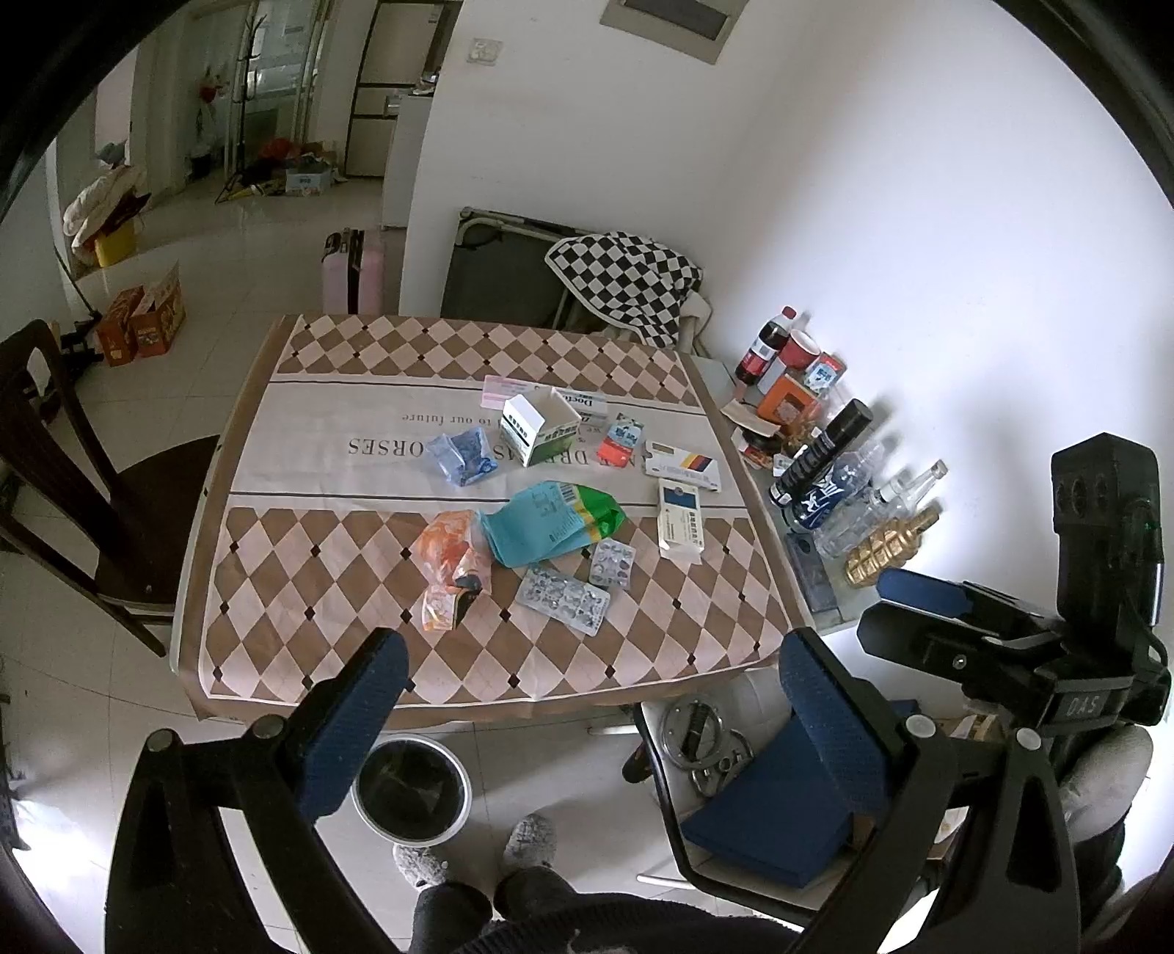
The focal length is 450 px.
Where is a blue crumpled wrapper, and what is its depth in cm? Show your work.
Location: (461, 456)
Opposite edges: (436, 468), (489, 446)
Apparent span = sqrt((489 - 436)**2 + (468 - 446)**2) = 57 px
Actual span ~ 8.2 cm
Distance from the camera = focal length * actual span / apparent span = 450 * 8.2 / 57 = 64.7 cm
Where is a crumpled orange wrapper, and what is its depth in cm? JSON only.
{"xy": [447, 561], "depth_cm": 47.6}
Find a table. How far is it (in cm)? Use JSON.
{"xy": [243, 470], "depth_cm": 49.1}
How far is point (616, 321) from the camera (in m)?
1.29
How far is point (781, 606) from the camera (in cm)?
67.1
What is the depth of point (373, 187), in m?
2.61
